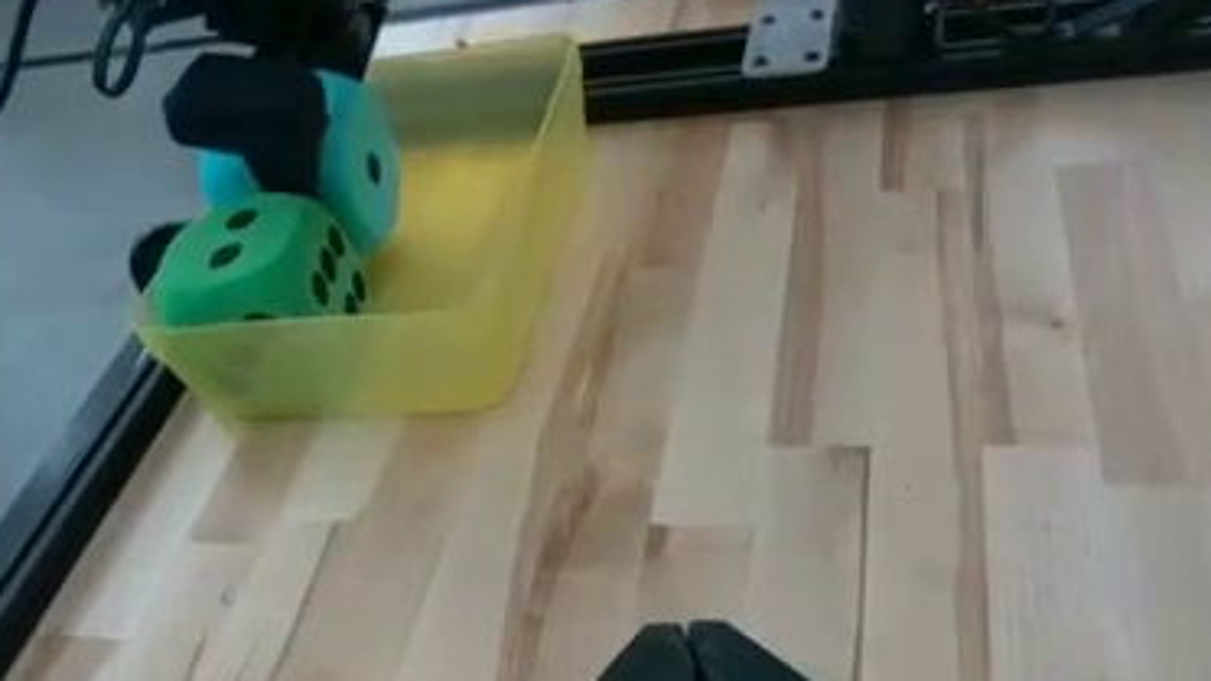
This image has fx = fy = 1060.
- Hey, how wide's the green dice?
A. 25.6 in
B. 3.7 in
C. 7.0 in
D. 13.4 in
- B
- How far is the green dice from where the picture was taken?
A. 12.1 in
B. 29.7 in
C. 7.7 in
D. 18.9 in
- D
